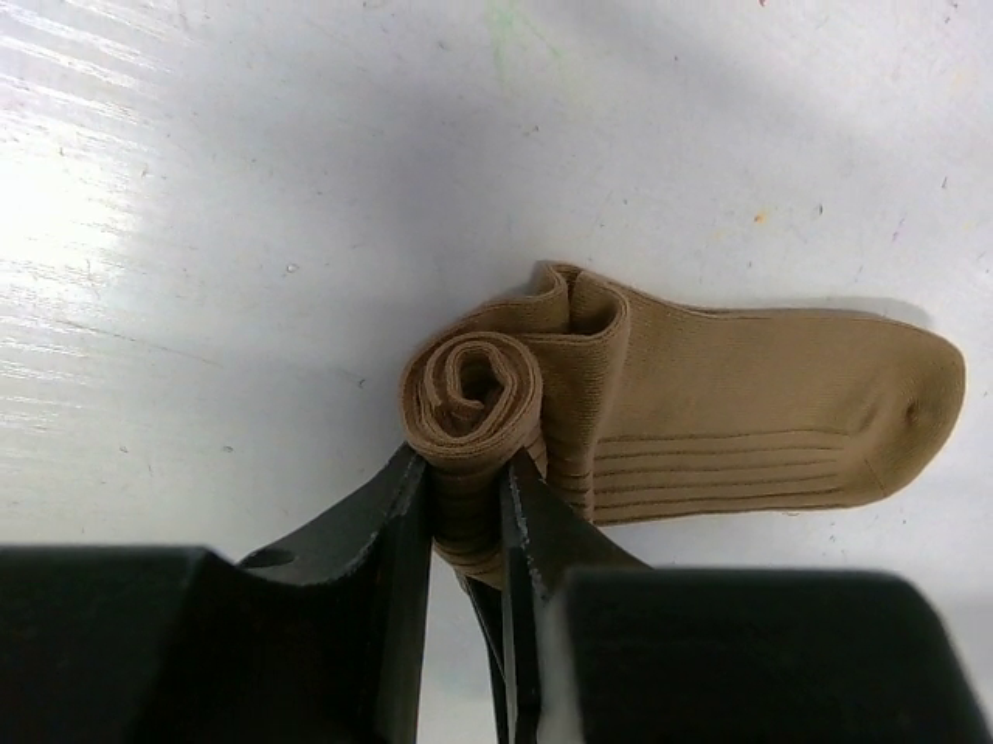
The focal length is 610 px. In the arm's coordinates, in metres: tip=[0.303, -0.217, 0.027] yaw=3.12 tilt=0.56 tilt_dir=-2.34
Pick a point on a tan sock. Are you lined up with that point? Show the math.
Tan sock: pixel (745, 411)
Where the gripper would land: (470, 448)
Error right in the image ≈ 0.100 m
Error up in the image ≈ -0.018 m (measured in the arm's xy plane; from this camera angle, the point appears above the landing spot)
Image right, in the arm's axes = (cos(yaw), sin(yaw)) = (cos(3.12), sin(3.12)) = (-1.000, 0.022)
Image up, in the arm's axes = (-sin(yaw), cos(yaw)) = (-0.022, -1.000)
Move = error right · image right + error up · image up = 0.100 · (-1.000, 0.022) + (-0.018) · (-0.022, -1.000) = (-0.100, 0.020) m
Goal = tip + move = (0.303, -0.217) + (-0.100, 0.020) = (0.203, -0.197) m
Distance to move = √((-0.100)² + 0.020²) = 0.102 m
Lined up (within 0.02 m)? 0.102 ≥ 0.02, so no
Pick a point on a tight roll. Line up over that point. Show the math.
Tight roll: pixel (475, 388)
Where the gripper would land: (470, 448)
Error right in the image ≈ 0.003 m
Error up in the image ≈ 0.014 m
Image right, in the arm's axes = (cos(yaw), sin(yaw)) = (cos(3.12), sin(3.12)) = (-1.000, 0.022)
Image up, in the arm's axes = (-sin(yaw), cos(yaw)) = (-0.022, -1.000)
Move = error right · image right + error up · image up = 0.003 · (-1.000, 0.022) + 0.014 · (-0.022, -1.000) = (-0.003, -0.014) m
Goal = tip + move = (0.303, -0.217) + (-0.003, -0.014) = (0.300, -0.231) m
Distance to move = √((-0.003)² + (-0.014)²) = 0.014 m
Already lined up (within 0.02 m)? 0.014 < 0.02, so yes
